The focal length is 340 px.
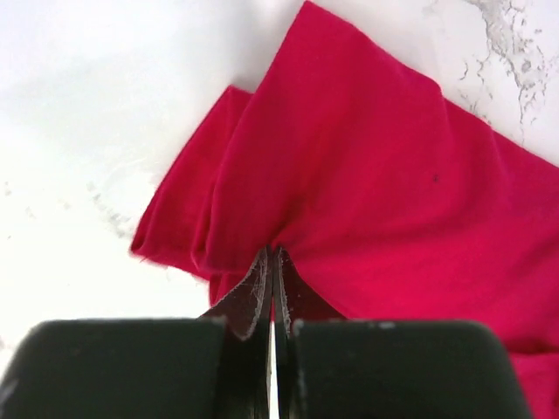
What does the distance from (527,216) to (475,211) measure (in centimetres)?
2.9

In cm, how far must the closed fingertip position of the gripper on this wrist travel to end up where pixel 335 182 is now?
4.3

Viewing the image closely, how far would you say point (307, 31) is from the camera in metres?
0.14

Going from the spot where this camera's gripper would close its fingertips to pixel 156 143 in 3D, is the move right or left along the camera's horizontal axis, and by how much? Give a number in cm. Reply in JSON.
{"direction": "left", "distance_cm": 5.1}

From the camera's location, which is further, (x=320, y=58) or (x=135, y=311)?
(x=135, y=311)

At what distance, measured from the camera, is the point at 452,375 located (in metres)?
0.03

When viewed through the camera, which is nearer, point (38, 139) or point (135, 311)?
point (38, 139)

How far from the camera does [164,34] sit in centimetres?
13.7

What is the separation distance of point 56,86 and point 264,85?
86mm

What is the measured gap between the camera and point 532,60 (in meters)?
0.15

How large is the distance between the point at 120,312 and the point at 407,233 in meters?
0.15

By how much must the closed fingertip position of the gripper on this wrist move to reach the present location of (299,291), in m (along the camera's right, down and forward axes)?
(0.008, 0.002, -0.052)

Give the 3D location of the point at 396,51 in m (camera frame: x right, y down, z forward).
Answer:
(0.050, -0.068, 0.145)

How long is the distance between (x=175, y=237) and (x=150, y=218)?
0.046ft

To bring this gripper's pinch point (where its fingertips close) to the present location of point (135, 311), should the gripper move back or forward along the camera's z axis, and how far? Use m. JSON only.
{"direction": "forward", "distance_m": 0.027}

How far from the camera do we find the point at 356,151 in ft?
0.49

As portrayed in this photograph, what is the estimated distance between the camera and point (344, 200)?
0.15 meters

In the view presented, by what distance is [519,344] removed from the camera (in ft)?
0.61

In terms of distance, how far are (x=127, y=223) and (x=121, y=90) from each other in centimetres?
6.0

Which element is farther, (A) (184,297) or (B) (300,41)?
(A) (184,297)

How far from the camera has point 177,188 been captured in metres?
0.15

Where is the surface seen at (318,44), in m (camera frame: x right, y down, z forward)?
(0.016, -0.067, 0.138)

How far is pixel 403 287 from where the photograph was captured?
168 mm

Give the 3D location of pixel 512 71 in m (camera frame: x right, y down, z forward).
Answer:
(0.104, -0.062, 0.150)
